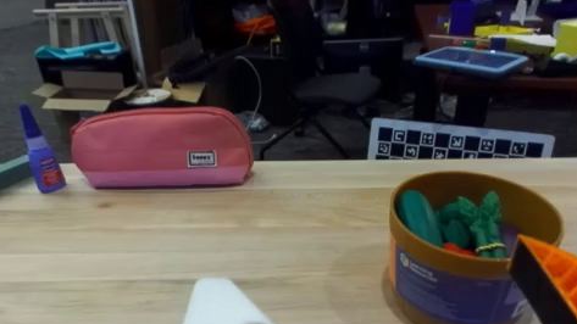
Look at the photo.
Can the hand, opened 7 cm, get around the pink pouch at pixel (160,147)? No
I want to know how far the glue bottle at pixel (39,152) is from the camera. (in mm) About 584 mm from the camera.
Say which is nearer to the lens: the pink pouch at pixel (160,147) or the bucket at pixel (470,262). Closer: the bucket
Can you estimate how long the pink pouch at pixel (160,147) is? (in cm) 23.4 cm or so.
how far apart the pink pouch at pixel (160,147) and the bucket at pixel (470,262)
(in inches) My estimate is 16.5 in.
